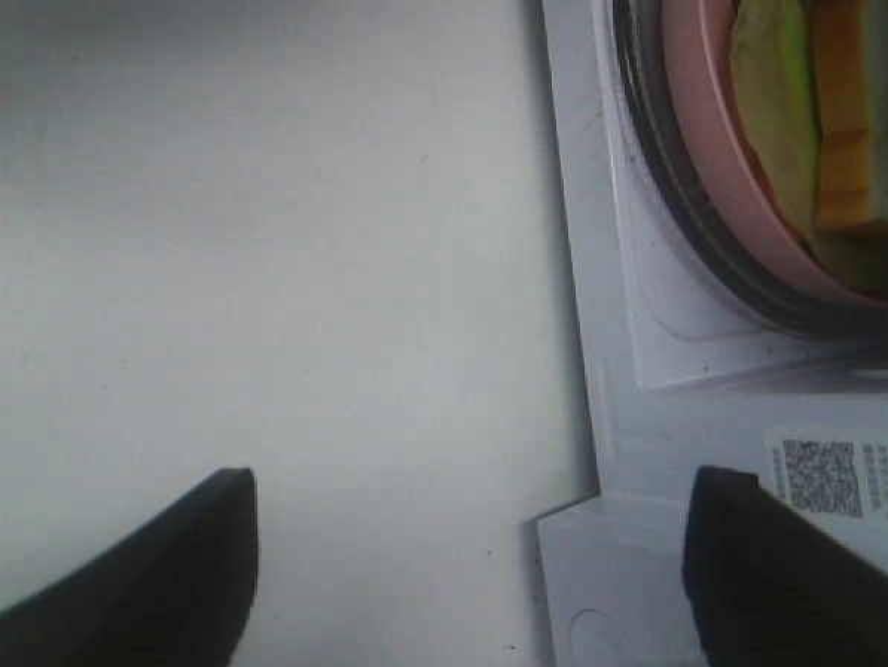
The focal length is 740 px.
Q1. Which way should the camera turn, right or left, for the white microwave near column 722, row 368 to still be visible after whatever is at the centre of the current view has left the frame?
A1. right

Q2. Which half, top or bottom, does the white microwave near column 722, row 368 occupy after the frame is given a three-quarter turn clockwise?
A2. top

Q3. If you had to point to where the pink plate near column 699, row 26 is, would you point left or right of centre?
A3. right

